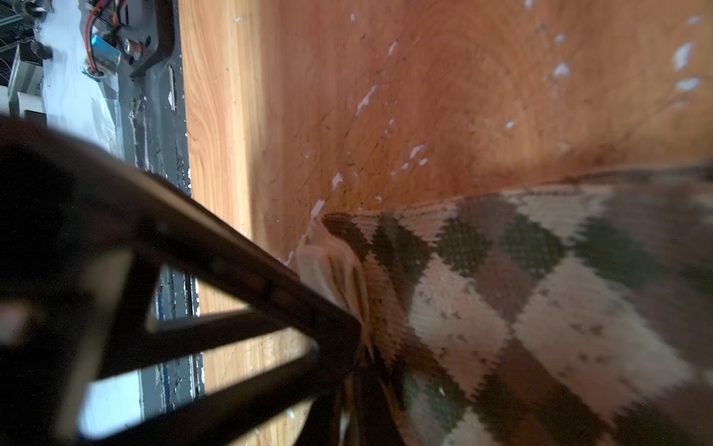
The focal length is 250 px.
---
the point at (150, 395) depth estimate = 23.3 cm
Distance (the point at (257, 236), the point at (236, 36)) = 10.5 cm
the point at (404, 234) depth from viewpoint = 9.1 cm
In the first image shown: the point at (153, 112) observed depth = 20.5 cm
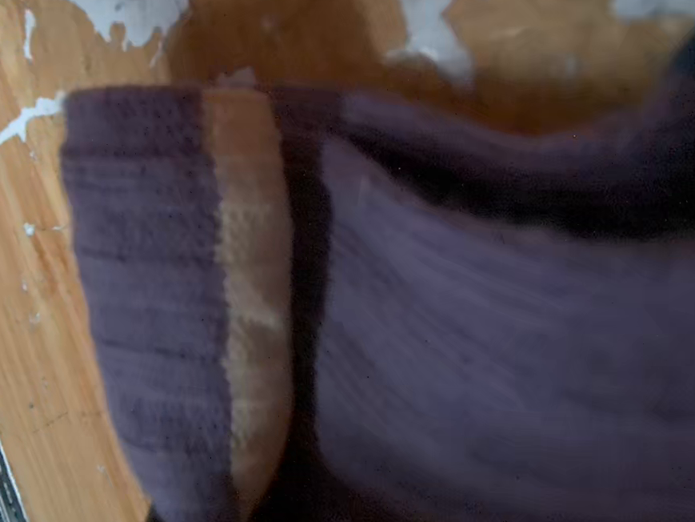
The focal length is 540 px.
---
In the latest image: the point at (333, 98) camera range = 7.2 cm
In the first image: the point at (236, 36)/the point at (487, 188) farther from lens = the point at (236, 36)
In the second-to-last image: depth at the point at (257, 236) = 13.8 cm
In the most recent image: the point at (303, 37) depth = 7.7 cm
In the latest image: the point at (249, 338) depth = 6.9 cm
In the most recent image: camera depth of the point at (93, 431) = 13.2 cm
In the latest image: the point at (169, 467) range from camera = 7.1 cm
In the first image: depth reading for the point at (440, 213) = 8.4 cm
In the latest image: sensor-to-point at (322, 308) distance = 7.6 cm
